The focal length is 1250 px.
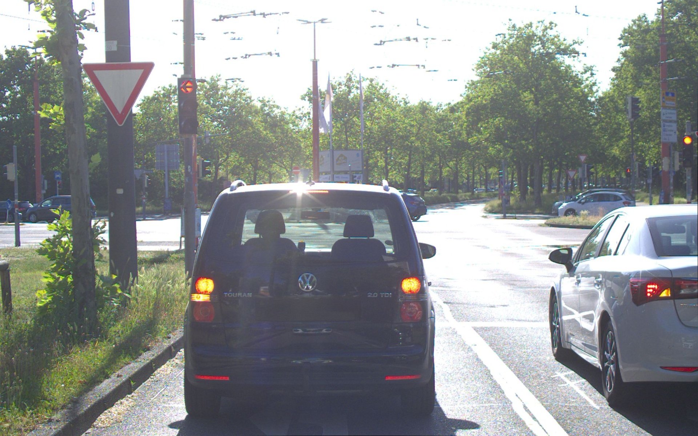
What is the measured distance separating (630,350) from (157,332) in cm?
534

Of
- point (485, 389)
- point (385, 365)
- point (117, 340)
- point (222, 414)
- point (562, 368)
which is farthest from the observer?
point (117, 340)

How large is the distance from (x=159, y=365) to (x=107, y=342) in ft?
5.18

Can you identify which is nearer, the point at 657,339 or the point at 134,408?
the point at 657,339

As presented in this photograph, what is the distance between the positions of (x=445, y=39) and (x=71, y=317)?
2821 centimetres

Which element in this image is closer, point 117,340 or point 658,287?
point 658,287

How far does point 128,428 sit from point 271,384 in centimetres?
105

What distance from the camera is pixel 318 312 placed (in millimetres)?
8063

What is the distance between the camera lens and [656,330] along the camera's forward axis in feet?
27.3

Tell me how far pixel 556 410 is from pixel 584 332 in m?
1.81

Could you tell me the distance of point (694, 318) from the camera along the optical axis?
820 centimetres

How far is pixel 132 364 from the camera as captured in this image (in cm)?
1034

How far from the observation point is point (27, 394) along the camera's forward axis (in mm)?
8244

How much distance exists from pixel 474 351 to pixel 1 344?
4647mm

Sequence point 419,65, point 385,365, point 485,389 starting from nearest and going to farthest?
point 385,365
point 485,389
point 419,65

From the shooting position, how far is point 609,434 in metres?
8.18

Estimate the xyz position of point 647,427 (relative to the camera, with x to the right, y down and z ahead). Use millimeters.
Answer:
(2036, 1436, 8437)

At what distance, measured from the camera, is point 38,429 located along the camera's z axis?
24.5 feet

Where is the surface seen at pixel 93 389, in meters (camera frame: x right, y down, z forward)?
(-1.85, 1.28, 9.11)

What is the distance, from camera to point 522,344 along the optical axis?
13.0 m

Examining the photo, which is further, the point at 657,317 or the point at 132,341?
the point at 132,341

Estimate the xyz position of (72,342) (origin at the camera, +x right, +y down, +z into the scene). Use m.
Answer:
(-2.44, 1.14, 11.09)

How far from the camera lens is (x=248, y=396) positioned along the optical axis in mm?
8337
